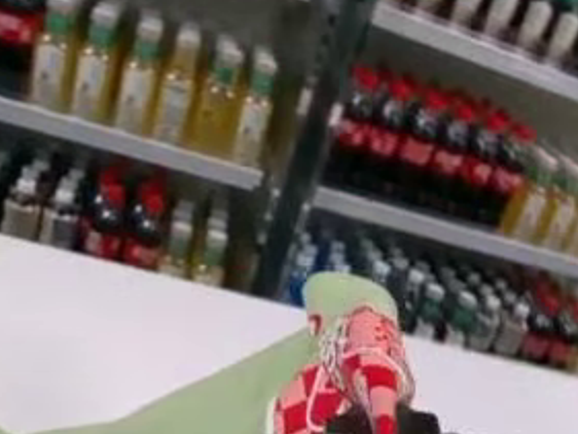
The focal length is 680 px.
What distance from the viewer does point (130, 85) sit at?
49.99 inches

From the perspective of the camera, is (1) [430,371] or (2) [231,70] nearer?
(1) [430,371]

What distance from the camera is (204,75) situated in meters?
1.316

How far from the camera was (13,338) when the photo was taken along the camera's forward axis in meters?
0.448

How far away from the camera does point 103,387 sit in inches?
16.84

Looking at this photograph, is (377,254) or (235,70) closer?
(235,70)

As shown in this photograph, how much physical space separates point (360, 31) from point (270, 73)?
8.14 inches

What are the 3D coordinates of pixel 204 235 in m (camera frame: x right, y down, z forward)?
(-0.171, 0.040, 1.423)

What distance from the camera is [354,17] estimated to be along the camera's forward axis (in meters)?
1.172

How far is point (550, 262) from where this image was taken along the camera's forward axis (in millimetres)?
1468

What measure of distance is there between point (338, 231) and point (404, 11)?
535 mm

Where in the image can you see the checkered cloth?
(350, 360)

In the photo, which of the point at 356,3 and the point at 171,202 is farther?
the point at 171,202

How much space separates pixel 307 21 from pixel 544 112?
0.781 m

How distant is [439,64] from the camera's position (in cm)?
159.5

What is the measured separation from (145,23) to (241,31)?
305 millimetres

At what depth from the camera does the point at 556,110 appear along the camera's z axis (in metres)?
1.733

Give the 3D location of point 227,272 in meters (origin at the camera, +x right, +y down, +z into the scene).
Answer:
(-0.125, 0.116, 1.419)
